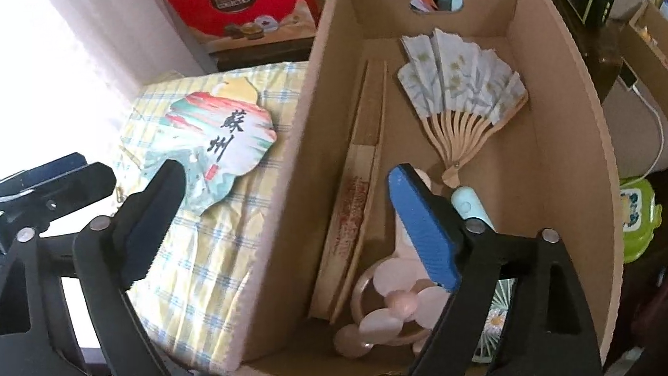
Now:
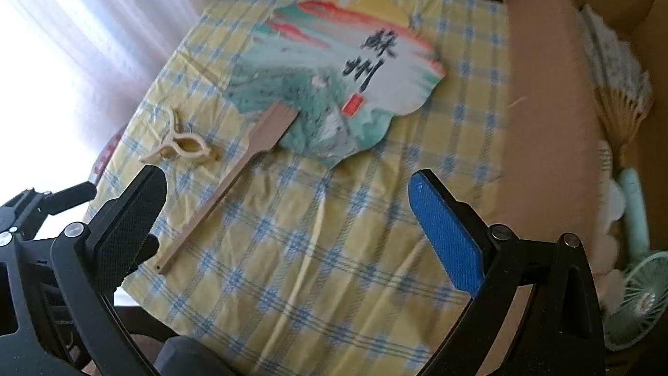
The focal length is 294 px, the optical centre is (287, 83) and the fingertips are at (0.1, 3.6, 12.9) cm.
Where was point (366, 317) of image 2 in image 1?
[227, 310]
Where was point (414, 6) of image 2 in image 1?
[264, 83]
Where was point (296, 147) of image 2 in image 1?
[181, 204]
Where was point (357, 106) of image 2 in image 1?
[214, 172]
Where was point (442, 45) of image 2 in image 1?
[281, 113]
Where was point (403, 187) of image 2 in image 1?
[245, 224]
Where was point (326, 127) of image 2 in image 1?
[196, 189]
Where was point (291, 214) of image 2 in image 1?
[181, 247]
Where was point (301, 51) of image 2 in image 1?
[184, 137]
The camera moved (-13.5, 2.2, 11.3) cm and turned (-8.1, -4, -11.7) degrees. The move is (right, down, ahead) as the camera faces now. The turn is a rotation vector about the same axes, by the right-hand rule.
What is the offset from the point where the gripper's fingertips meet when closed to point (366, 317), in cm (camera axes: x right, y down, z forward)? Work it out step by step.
In image 1: (227, 310)
Lens distortion: too large to triangulate
Depth: about 14.2 cm
Right of the camera: about 5.1 cm
Down from the camera: about 15.3 cm
Offset = (right, down, depth) - fingertips = (5.1, 15.3, 14.2) - (0.1, 3.6, 12.9) = (5.0, 11.7, 1.3) cm
Would closing now pinch that exact spot? no
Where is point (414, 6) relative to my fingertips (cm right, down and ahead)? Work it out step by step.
In image 1: (264, 83)
Lens distortion: too large to triangulate
Depth: about 28.8 cm
Right of the camera: about 13.7 cm
Down from the camera: about -8.3 cm
Offset = (right, down, depth) - fingertips = (13.7, -8.3, 28.8) - (0.1, 3.6, 12.9) = (13.6, -11.9, 15.9) cm
Would closing now pinch that exact spot? no
